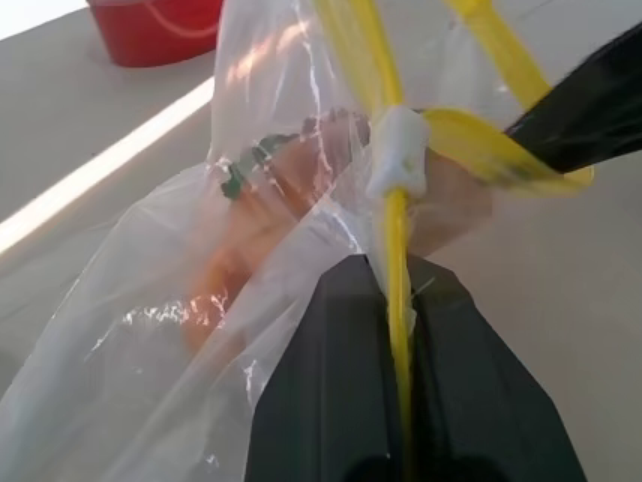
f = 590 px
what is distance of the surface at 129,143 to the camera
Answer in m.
Depth: 0.37 metres.

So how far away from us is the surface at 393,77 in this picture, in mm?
It's about 94 millimetres away.

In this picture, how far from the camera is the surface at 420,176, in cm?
It's 8 centimetres away.

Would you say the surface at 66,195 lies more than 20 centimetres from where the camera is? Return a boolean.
true

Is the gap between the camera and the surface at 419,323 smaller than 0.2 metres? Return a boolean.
true

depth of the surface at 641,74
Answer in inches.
Somewhere near 4 inches.

